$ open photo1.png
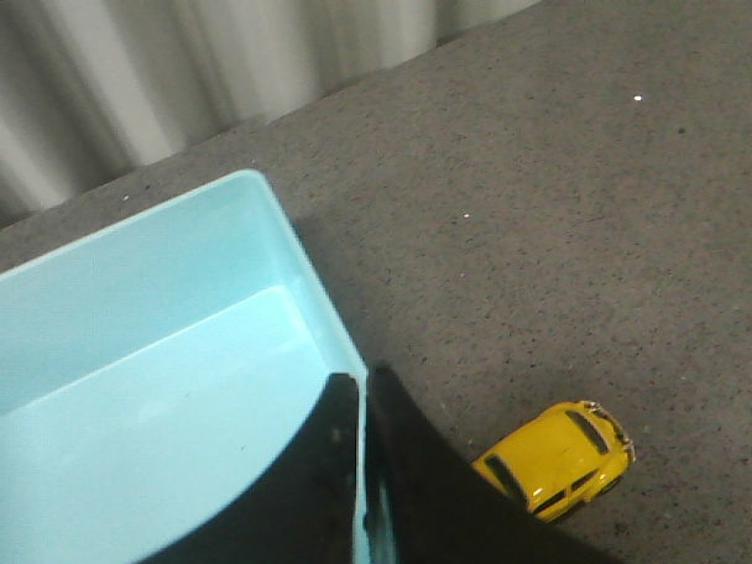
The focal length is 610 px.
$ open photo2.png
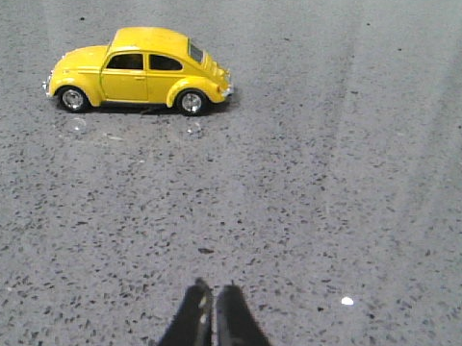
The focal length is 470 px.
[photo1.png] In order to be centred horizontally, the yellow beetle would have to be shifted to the left.
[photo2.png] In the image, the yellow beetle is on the left.
